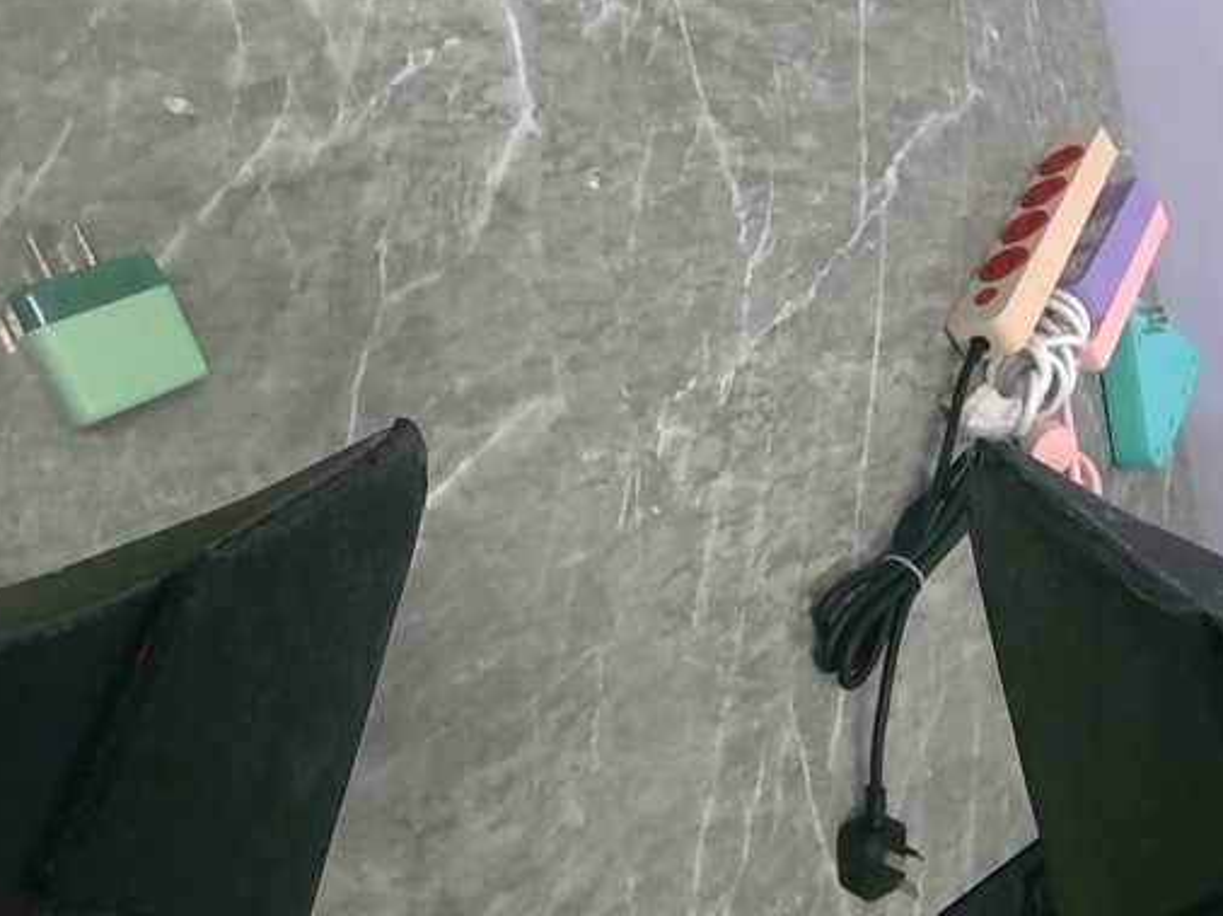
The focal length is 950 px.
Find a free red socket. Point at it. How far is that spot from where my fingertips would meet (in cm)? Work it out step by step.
Where the fingertips would meet: at (693, 454), depth ≈ 14.9 cm
Free red socket: at (1038, 238), depth ≈ 64.3 cm
Forward = object depth - fingertip depth = 64.3 - 14.9 = 49.4 cm
Right of the fingertips ≈ 21.4 cm
Down from the fingertips ≈ -8.8 cm
Total distance = √(forward² + right² + down²) = √(49.4² + 21.4² + (-8.8)²) = 54.6 cm
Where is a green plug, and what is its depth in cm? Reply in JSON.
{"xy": [102, 334], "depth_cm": 28.7}
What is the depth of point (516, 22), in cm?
43.9
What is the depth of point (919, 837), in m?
0.528
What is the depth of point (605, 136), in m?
0.463
